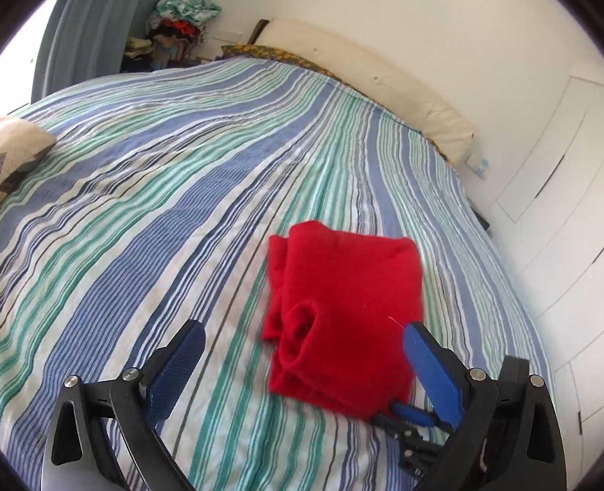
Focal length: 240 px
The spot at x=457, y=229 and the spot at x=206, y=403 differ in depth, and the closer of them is the spot at x=206, y=403.
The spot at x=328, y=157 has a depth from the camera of 64 centimetres.
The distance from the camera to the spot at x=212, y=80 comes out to 82 centimetres.
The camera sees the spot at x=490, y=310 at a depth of 44 centimetres.
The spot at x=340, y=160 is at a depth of 68 centimetres.
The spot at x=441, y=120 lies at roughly 129 centimetres from the camera.
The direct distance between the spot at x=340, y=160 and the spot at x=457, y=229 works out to 50 centimetres.
